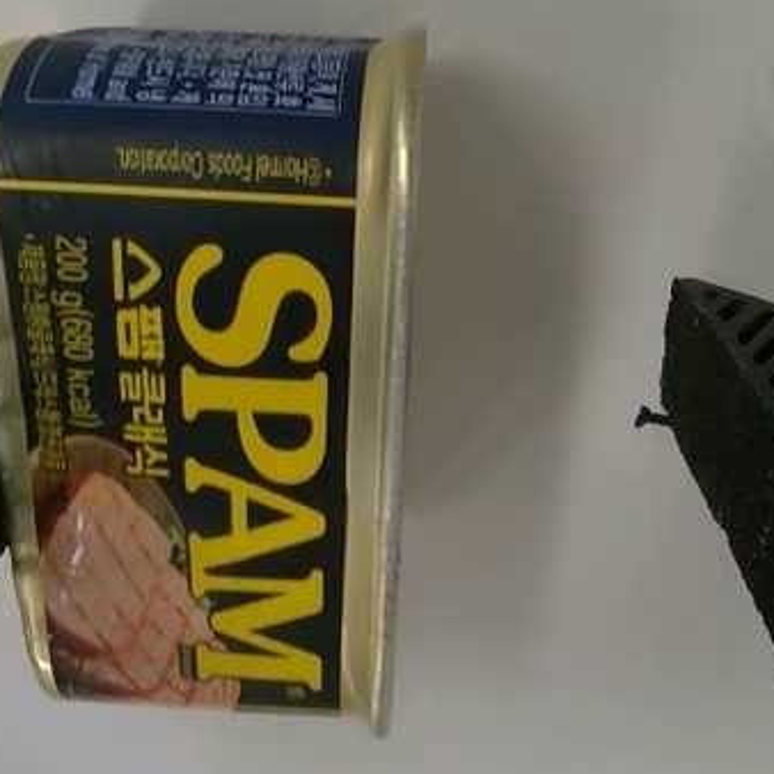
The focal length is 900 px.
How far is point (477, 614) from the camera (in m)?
0.186
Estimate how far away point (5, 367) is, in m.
0.107
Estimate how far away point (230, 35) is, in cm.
11.4
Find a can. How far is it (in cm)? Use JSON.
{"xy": [191, 198], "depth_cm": 10.0}
